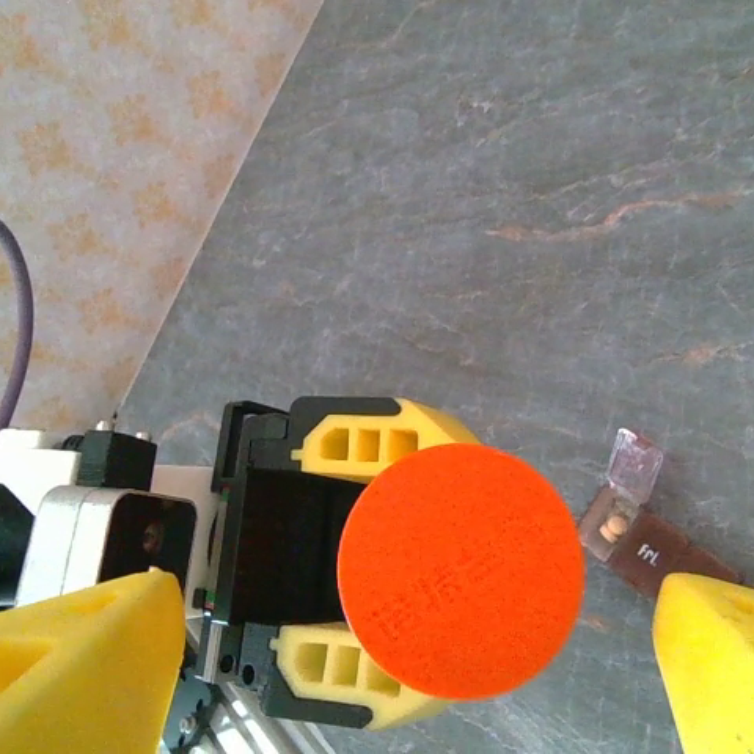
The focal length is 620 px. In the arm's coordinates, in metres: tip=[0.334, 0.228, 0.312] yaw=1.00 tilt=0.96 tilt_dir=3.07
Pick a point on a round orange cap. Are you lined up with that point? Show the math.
Round orange cap: pixel (462, 553)
Going straight down, the gripper lands at: (515, 600)
Error right in the picture ≈ -0.008 m
Error up in the picture ≈ 0.009 m
Picture right, in the arm's axes = (cos(yaw), sin(yaw)) = (cos(1.00), sin(1.00)) = (0.540, 0.841)
Picture up, in the arm's axes = (-sin(yaw), cos(yaw)) = (-0.841, 0.540)
Move = error right × picture right + error up × picture up = -0.008 × (0.540, 0.841) + 0.009 × (-0.841, 0.540) = (-0.012, -0.002) m
New position = tip + move = (0.334, 0.228) + (-0.012, -0.002) = (0.322, 0.226) m
Distance to move = √((-0.012)² + (-0.002)²) = 0.012 m
Lined up (within 0.02 m)? 0.012 < 0.02, so yes
